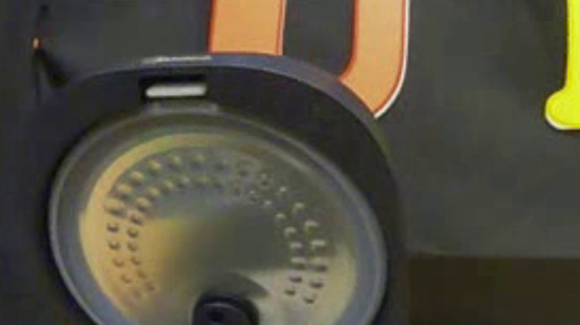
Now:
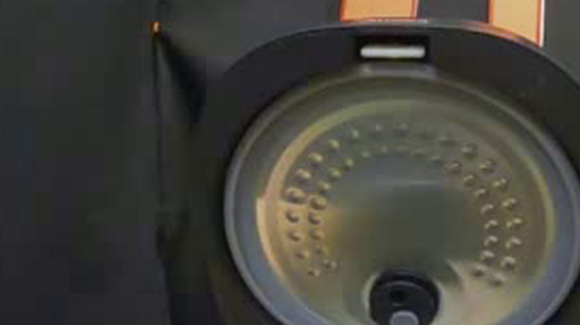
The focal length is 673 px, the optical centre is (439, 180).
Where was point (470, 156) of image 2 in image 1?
[266, 182]
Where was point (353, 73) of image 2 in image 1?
[145, 111]
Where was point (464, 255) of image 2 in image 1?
[275, 276]
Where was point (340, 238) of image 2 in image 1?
[161, 263]
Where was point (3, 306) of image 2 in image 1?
out of view
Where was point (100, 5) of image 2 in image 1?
out of view
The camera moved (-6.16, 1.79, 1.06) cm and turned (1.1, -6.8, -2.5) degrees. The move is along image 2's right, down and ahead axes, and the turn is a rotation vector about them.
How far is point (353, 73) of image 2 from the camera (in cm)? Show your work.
In image 1: (145, 111)
Lens distortion: too large to triangulate
Estimated depth ≈ 29.5 cm
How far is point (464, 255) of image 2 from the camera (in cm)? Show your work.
In image 1: (275, 276)
Lens distortion: too large to triangulate
Estimated depth ≈ 34.8 cm
